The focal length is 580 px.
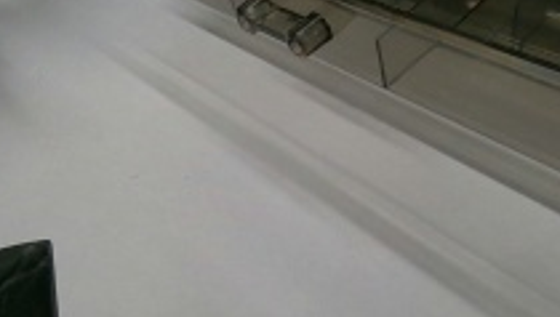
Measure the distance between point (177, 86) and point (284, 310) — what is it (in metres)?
0.129

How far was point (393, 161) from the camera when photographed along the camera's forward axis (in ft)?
0.656

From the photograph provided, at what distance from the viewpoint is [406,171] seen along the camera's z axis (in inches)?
7.69

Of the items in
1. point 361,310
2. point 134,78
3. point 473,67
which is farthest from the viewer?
point 134,78

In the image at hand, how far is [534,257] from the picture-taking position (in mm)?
162

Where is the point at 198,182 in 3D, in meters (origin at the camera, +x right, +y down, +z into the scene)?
(-0.030, 0.009, 0.216)

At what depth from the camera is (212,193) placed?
0.210 meters

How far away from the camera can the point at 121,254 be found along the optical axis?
200 millimetres

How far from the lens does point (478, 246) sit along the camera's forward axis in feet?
0.553

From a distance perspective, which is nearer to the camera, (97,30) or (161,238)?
(161,238)

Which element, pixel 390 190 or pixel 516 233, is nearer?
pixel 516 233

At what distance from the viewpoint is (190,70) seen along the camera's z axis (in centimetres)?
26.8

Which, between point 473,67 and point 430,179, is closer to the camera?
point 473,67

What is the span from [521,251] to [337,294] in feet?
0.177

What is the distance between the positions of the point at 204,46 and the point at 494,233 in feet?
0.542

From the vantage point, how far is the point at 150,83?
0.268 meters

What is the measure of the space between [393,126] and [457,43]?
75 mm

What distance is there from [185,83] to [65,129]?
0.057 m

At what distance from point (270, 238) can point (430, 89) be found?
7.0cm

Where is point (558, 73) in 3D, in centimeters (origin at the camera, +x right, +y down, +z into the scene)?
(5.6, -1.7, 11.9)

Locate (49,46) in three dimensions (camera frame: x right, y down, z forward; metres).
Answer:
(-0.124, -0.059, 0.316)

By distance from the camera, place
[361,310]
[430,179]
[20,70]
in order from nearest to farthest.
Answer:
[361,310]
[430,179]
[20,70]

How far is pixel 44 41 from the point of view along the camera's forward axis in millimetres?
322
